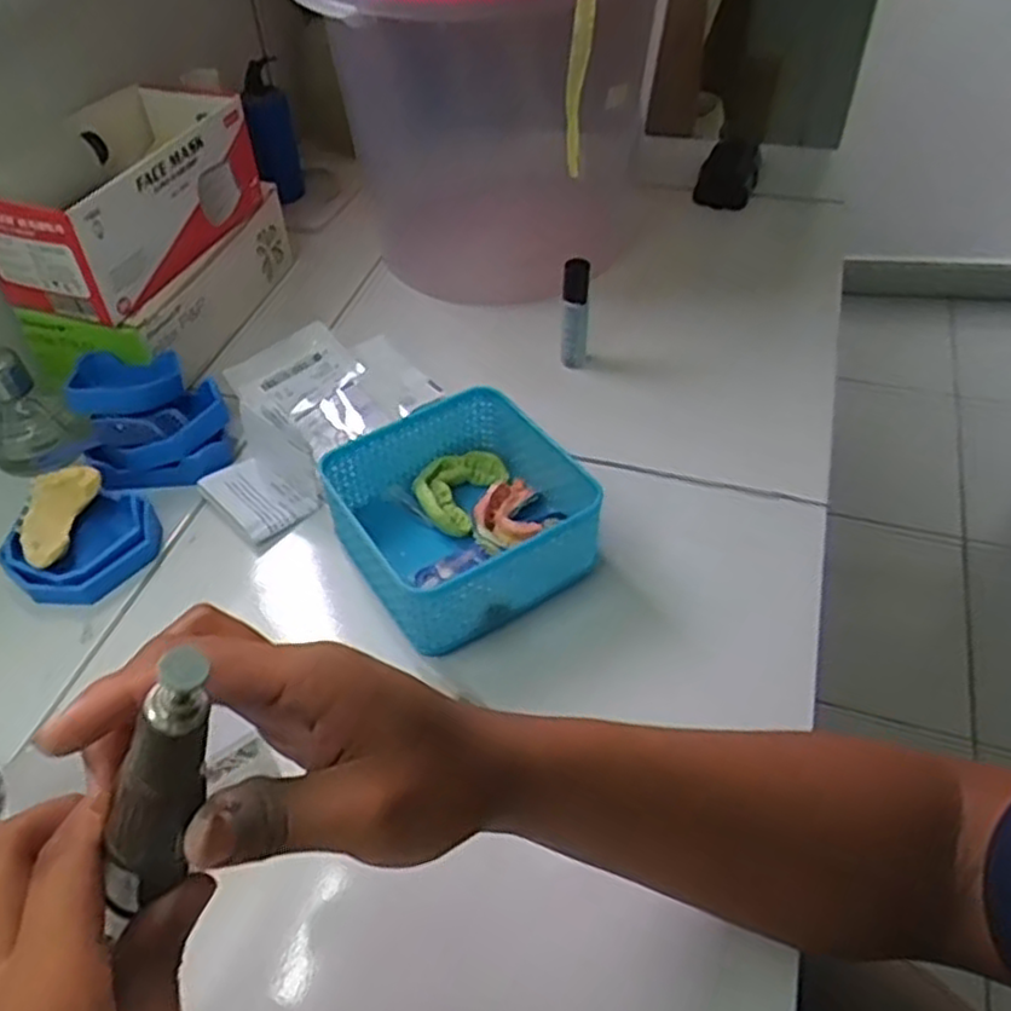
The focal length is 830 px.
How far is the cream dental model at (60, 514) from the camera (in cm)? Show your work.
Edges: (84, 464), (29, 565)
True size ~ 7.4 cm
Apparent size = sqrt((84 - 29)**2 + (565 - 464)**2) = 115 px
Distance = focal length * true size / apparent size = 830 * 7.4 / 115 = 53.4 cm
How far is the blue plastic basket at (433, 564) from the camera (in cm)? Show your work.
Edges: (361, 575), (573, 457)
True size ~ 14.8 cm
Apparent size = sqrt((573 - 361)**2 + (575 - 457)**2) = 243 px
Distance = focal length * true size / apparent size = 830 * 14.8 / 243 = 50.6 cm
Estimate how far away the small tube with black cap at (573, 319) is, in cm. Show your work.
Edges: (577, 257), (572, 368)
True size ~ 8.3 cm
Apparent size = sqrt((577 - 572)**2 + (368 - 257)**2) = 111 px
Distance = focal length * true size / apparent size = 830 * 8.3 / 111 = 62.1 cm
